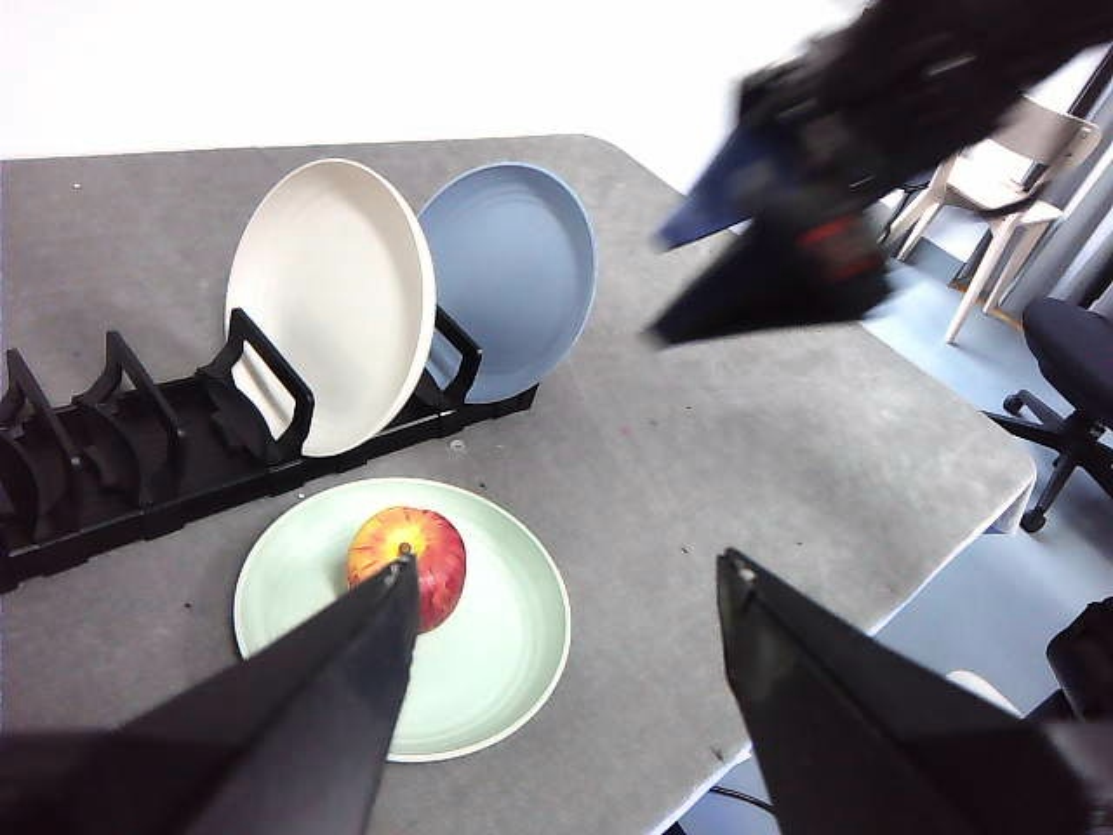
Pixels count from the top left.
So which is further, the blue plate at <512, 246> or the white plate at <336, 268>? The blue plate.
